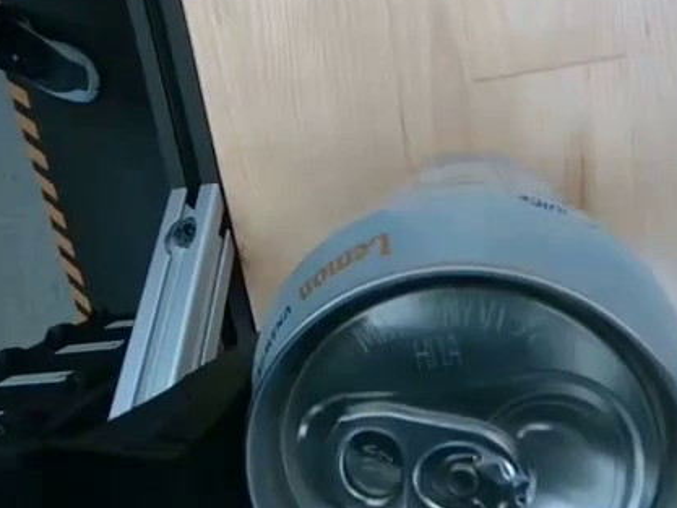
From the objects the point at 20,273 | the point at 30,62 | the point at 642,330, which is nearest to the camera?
the point at 642,330

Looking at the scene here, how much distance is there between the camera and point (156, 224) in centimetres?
117.5

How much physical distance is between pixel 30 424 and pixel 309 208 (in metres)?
0.187

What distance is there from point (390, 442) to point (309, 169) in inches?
5.09

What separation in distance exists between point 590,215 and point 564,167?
18 millimetres

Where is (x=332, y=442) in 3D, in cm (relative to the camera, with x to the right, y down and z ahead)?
(-0.1, 2.5, 7.0)

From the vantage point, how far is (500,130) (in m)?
0.163

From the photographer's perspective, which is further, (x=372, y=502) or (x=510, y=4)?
(x=510, y=4)

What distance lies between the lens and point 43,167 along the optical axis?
121.6 cm

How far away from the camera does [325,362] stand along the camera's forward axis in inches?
2.73

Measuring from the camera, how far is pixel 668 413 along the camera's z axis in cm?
6.1

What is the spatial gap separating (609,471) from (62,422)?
10.63 inches

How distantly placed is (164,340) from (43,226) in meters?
1.256

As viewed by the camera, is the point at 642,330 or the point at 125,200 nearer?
the point at 642,330

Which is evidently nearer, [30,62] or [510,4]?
[510,4]

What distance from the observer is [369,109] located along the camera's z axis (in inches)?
6.82

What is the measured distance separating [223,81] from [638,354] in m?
0.162

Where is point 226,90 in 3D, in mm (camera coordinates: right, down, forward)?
(-38, -56, 185)

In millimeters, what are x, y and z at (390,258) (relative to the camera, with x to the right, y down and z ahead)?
(7, 1, 67)

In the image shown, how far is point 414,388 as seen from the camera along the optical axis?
6.7 cm

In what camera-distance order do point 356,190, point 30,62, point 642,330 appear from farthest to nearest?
point 30,62 > point 356,190 > point 642,330

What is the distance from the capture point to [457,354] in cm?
6.5

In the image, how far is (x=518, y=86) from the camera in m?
0.158
